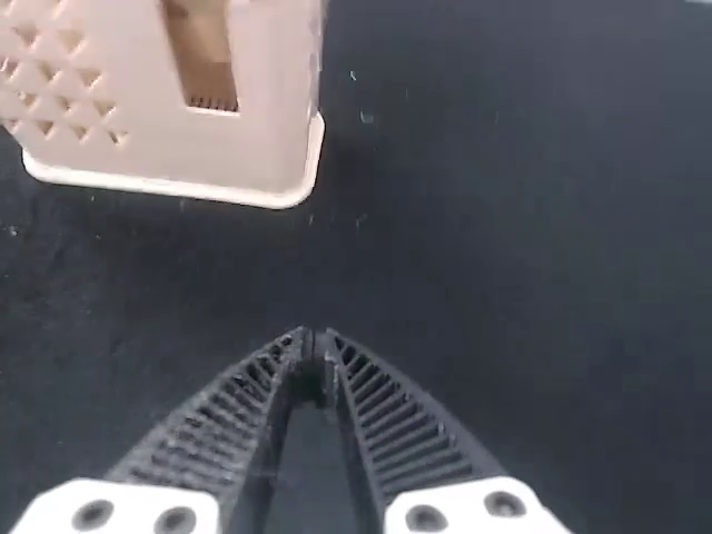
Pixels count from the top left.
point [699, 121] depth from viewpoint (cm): 28
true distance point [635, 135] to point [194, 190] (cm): 23
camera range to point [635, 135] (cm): 27
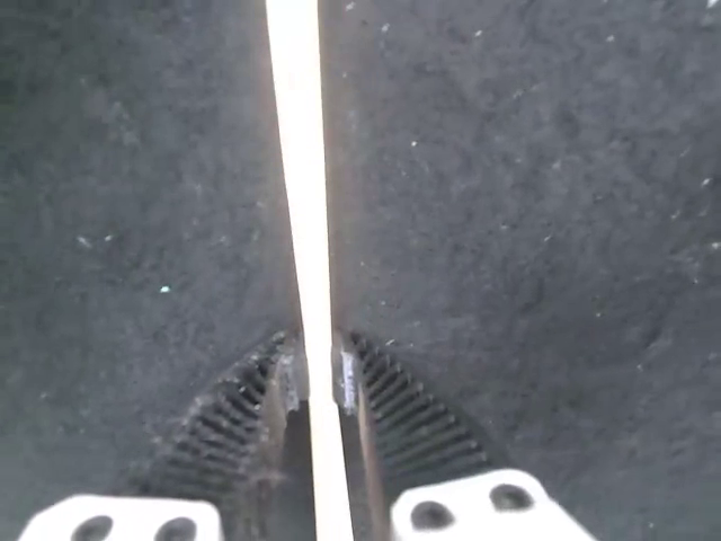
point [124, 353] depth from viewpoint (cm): 12
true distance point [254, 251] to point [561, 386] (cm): 9
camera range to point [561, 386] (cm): 13
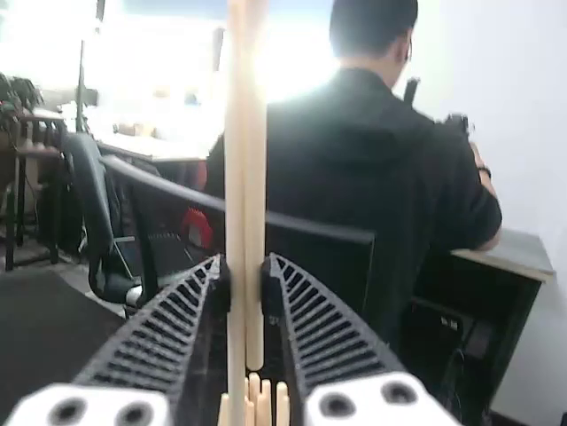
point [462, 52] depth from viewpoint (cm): 163
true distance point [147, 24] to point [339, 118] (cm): 185
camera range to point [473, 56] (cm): 161
